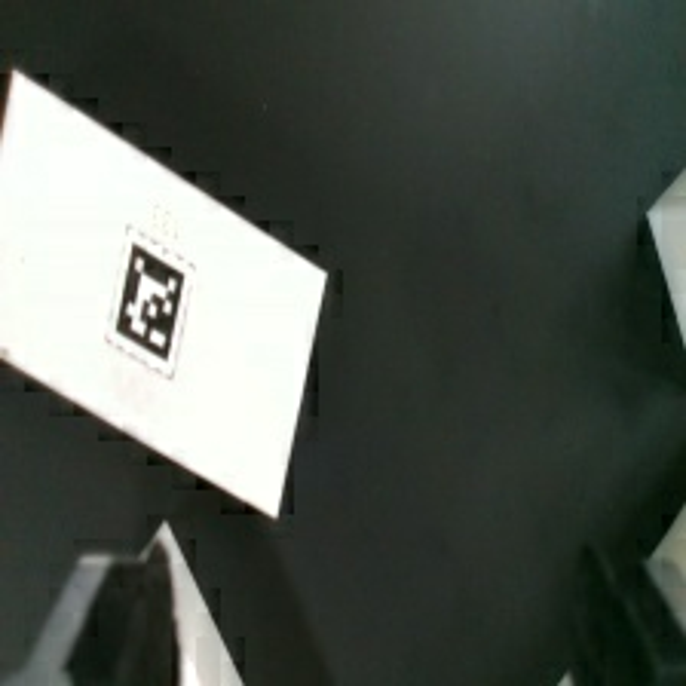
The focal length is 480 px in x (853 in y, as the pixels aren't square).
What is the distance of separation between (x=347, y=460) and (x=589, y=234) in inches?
4.99

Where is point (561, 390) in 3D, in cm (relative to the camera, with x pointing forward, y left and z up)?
(22.8, -10.0, -1.4)

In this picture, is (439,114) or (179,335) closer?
(179,335)

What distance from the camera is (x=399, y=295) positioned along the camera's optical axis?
0.722 ft

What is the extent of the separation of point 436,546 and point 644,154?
0.463ft

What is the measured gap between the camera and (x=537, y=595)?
0.759 ft

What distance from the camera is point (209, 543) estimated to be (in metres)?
0.218

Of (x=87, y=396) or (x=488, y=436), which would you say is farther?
(x=488, y=436)

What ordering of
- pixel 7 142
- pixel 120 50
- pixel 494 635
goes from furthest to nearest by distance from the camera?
pixel 494 635 > pixel 120 50 > pixel 7 142

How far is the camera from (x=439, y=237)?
22.0 cm

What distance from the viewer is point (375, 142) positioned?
21.6 centimetres

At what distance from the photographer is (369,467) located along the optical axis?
22.3 centimetres

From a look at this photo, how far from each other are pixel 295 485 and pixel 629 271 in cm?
16.5

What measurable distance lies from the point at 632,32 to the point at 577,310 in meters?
0.076

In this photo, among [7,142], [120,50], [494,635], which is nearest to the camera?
[7,142]

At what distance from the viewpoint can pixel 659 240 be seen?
22.7 centimetres

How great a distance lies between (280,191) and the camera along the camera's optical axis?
0.214m

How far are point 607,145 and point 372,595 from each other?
16.0cm

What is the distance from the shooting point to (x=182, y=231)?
180 mm

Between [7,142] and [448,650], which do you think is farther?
[448,650]

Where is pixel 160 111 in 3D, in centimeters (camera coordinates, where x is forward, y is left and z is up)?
(20.9, 8.0, 5.5)

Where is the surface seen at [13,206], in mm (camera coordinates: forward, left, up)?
(175, 121, 27)

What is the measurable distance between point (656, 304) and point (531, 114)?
7.9cm
